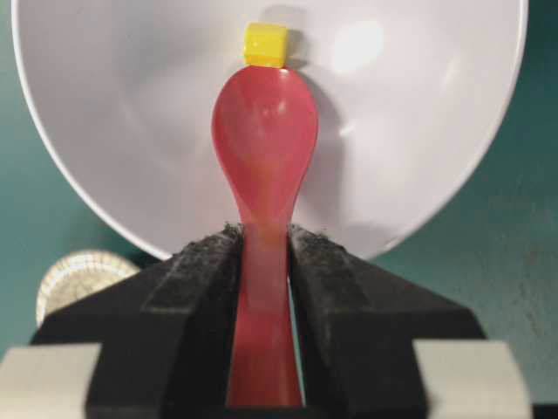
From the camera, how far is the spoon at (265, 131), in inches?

7.4 in

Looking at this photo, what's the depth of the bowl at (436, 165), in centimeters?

17.8 cm

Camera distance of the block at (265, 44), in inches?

8.1 in

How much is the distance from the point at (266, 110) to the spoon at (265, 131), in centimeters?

0.8 cm

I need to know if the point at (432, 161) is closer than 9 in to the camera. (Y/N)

Y

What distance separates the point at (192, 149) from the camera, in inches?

8.5 in

